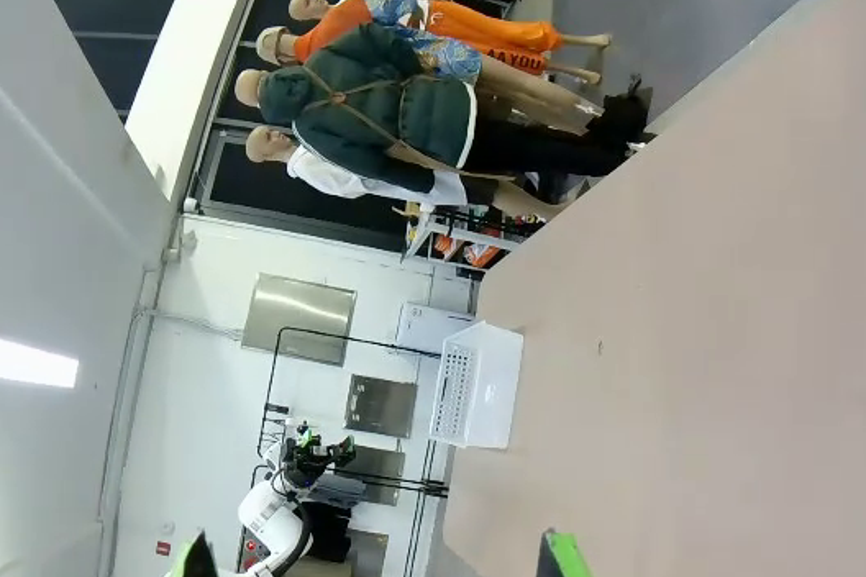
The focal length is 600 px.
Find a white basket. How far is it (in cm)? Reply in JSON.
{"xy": [478, 374], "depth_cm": 93.7}
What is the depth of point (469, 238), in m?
3.18
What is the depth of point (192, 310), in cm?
419.4
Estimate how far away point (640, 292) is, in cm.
61.6
